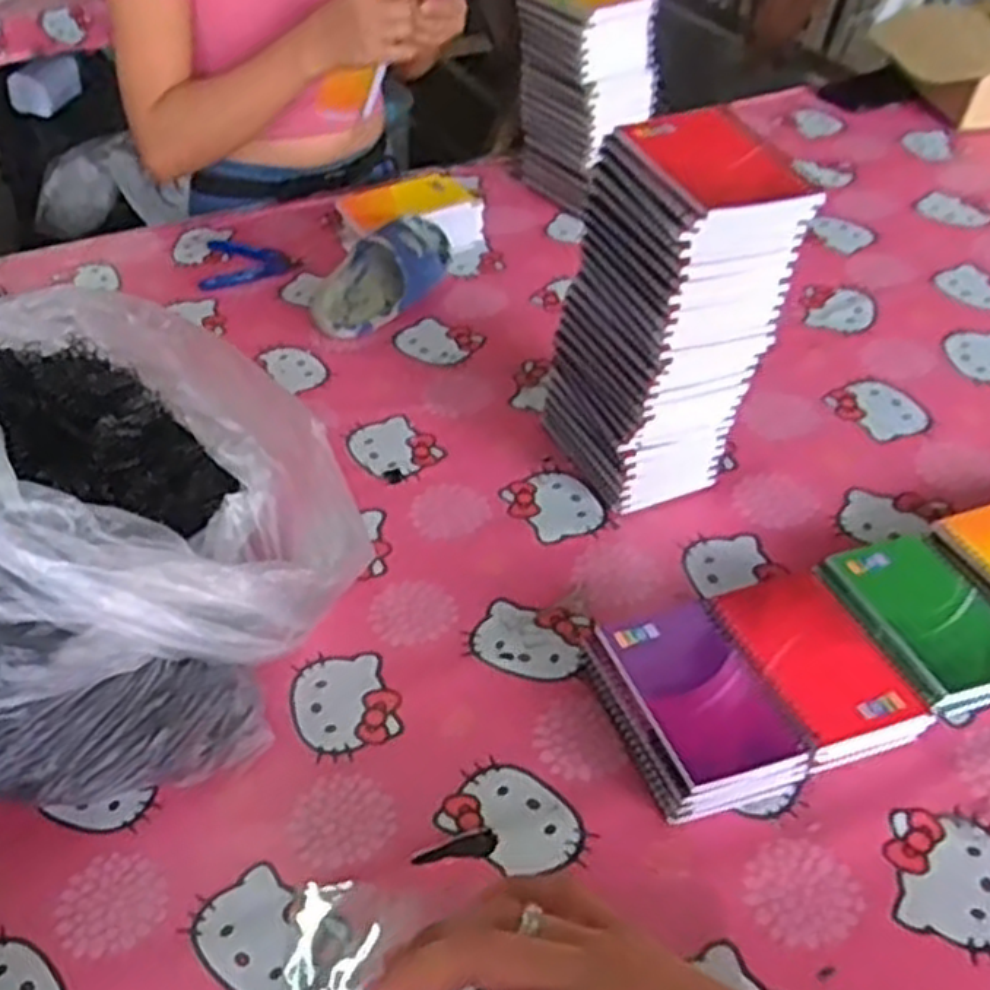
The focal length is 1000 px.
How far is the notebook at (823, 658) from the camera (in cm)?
69.0
